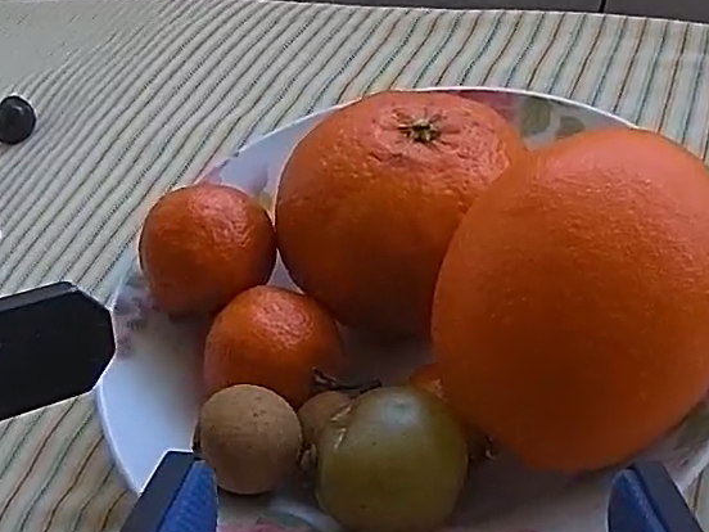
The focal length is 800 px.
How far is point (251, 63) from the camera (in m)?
0.365
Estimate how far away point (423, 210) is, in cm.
19.1
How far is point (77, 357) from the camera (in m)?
0.119
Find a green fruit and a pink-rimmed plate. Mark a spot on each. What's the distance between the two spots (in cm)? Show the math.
Green fruit: pixel (389, 459), depth ≈ 15.7 cm
Pink-rimmed plate: pixel (525, 528), depth ≈ 16.1 cm
Gap in the image plane ≈ 3.3 cm
Depth gap = 16.1 - 15.7 = 0.4 cm
Distance = √(gap in the image plane² + depth gap²) = √(3.3² + 0.4²) = 3.3 cm
